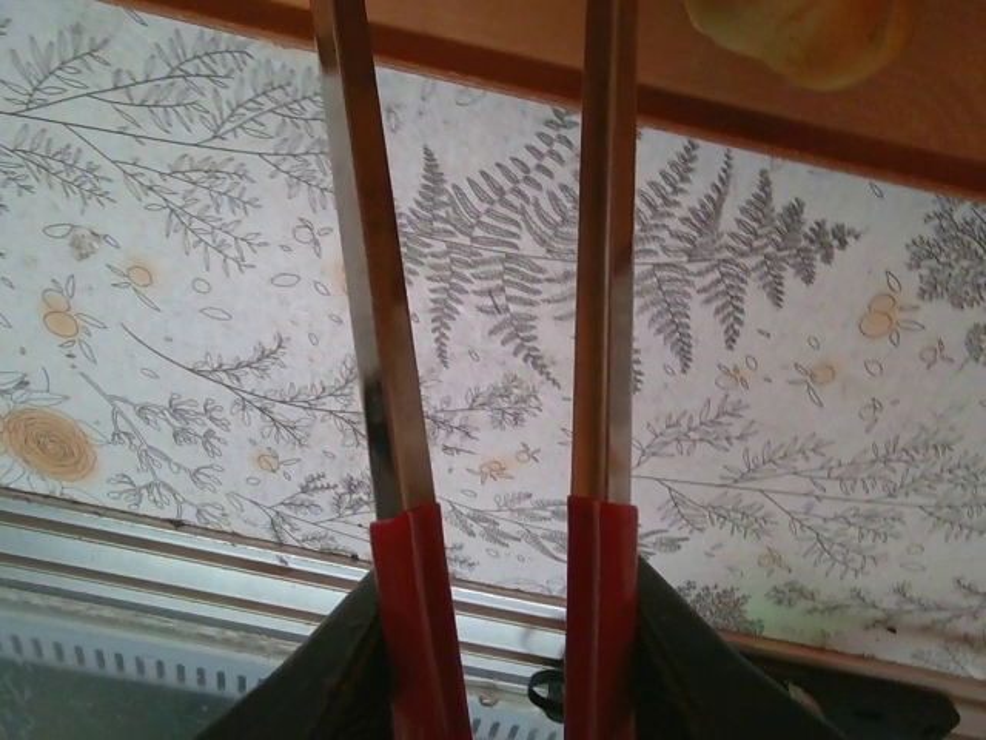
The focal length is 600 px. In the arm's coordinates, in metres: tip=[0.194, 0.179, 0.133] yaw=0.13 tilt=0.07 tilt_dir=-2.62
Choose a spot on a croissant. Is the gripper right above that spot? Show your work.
Croissant: at (826, 45)
Going straight down, the gripper lands at: (526, 294)
Offset right in the image ≈ 0.079 m
Offset up in the image ≈ 0.074 m
Image right, in the arm's axes = (cos(yaw), sin(yaw)) = (cos(0.13), sin(0.13)) = (0.992, 0.130)
Image up, in the arm's axes = (-sin(yaw), cos(yaw)) = (-0.130, 0.992)
Move = offset right × image right + offset up × image up = 0.079 × (0.992, 0.130) + 0.074 × (-0.130, 0.992) = (0.069, 0.084) m
Goal = tip + move = (0.194, 0.179) + (0.069, 0.084) = (0.263, 0.263) m
Length of the move = √(0.069² + 0.084²) = 0.109 m
Lined up (within 0.02 m)? 0.109 ≥ 0.02, so no
